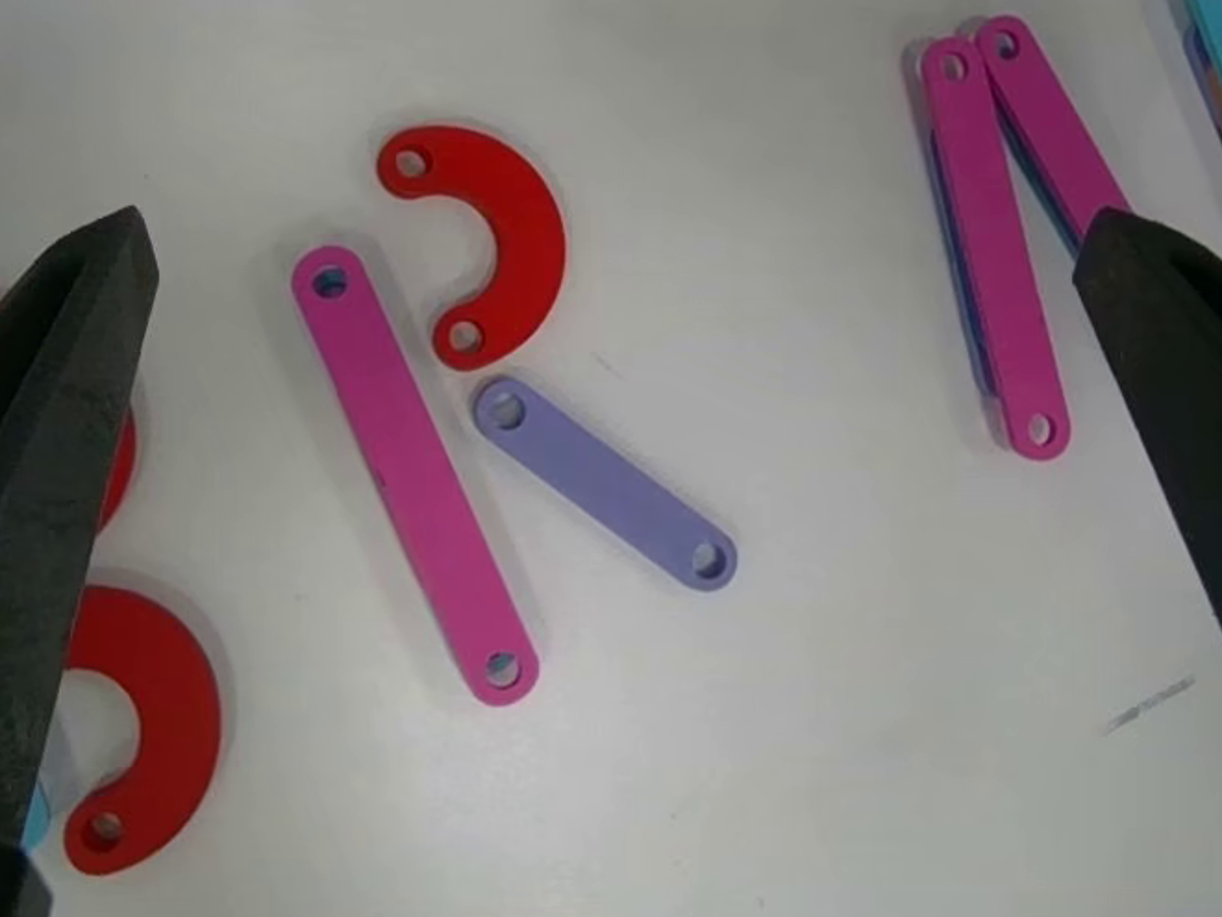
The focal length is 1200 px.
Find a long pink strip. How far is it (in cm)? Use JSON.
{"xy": [984, 217], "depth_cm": 35.9}
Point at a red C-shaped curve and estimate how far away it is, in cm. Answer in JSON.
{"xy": [441, 162], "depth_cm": 33.5}
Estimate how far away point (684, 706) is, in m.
0.34
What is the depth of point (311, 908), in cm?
30.9
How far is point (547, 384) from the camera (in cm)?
33.7
